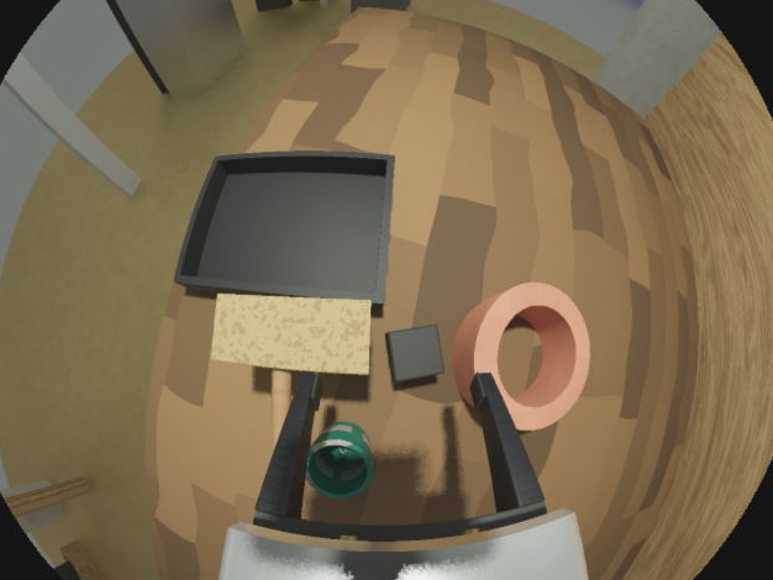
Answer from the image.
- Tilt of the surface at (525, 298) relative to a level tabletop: 0 degrees
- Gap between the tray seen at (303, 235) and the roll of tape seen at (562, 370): 6.6 centimetres
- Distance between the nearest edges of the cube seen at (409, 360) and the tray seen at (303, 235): 2.0 centimetres
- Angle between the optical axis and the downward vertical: 13 degrees
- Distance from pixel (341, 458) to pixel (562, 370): 19.4 centimetres
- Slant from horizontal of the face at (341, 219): 0 degrees
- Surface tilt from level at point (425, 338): 0 degrees
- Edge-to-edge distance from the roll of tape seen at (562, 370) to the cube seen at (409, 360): 1.7 centimetres
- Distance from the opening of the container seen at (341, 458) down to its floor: 4.4 centimetres
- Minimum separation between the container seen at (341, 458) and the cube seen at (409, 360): 4.7 centimetres
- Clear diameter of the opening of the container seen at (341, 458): 3.8 centimetres
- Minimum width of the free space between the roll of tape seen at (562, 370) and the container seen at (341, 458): 8.2 centimetres
